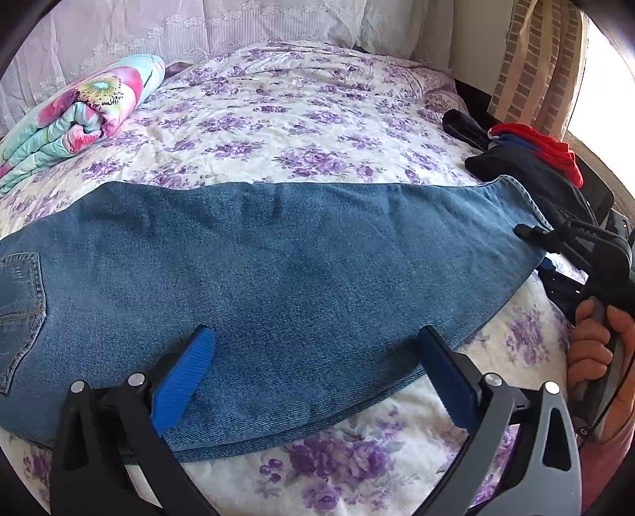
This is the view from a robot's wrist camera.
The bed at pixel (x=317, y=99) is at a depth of 43 cm.
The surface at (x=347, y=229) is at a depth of 15 cm.
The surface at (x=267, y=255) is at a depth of 13 cm.
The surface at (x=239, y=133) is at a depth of 27 cm.
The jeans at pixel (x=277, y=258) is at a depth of 13 cm.
